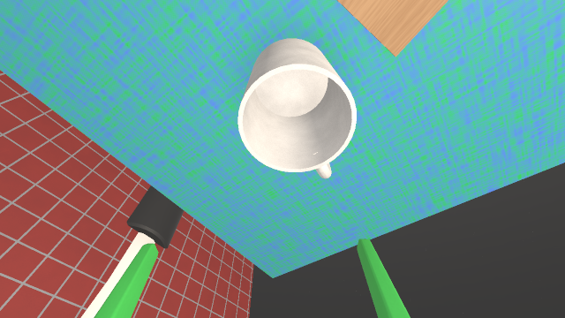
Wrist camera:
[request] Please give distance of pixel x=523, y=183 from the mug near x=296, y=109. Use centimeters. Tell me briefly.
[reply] It's about 148 cm.
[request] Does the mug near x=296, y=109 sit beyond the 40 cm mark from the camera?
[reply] No
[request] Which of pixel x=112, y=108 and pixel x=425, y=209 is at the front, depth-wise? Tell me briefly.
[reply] Pixel x=112, y=108 is closest.
